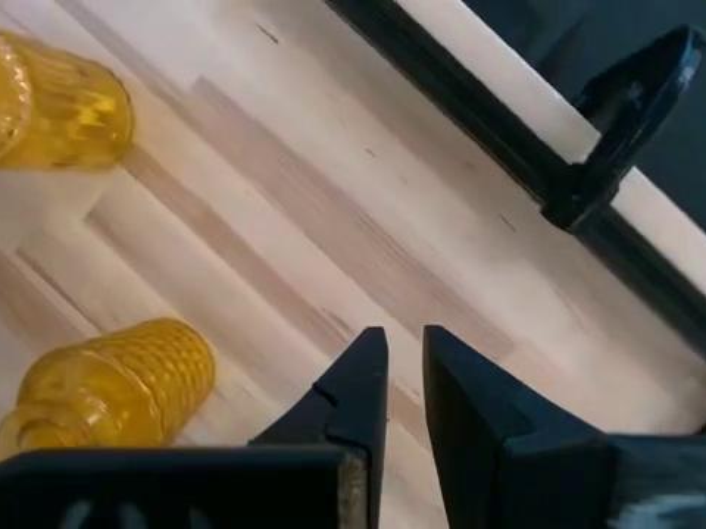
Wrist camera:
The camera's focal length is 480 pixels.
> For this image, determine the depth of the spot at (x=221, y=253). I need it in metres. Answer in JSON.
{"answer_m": 0.275}
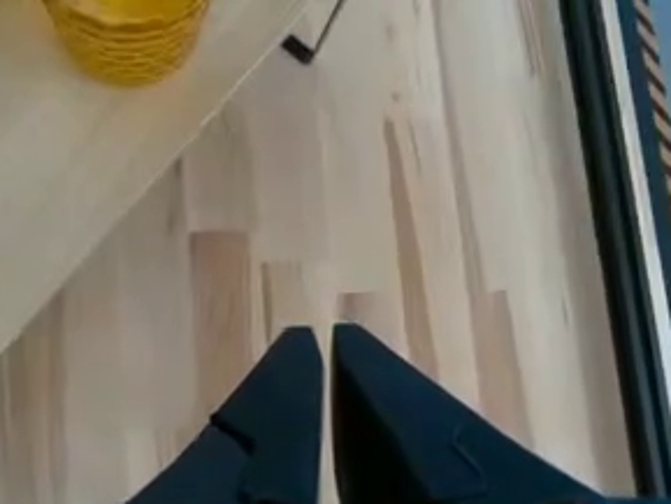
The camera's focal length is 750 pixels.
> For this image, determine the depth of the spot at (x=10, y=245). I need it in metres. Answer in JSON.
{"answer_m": 0.300}
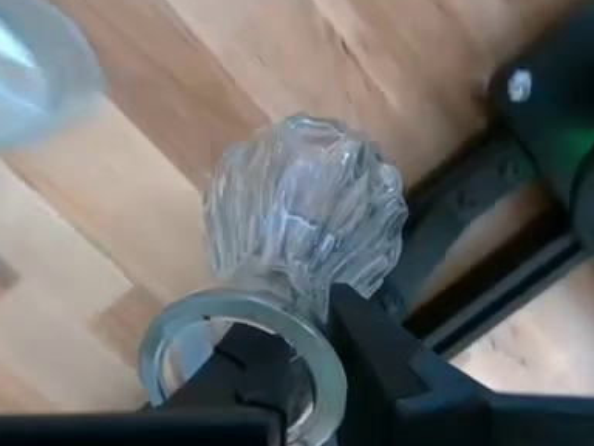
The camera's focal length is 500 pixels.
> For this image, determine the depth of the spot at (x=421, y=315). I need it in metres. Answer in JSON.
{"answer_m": 0.251}
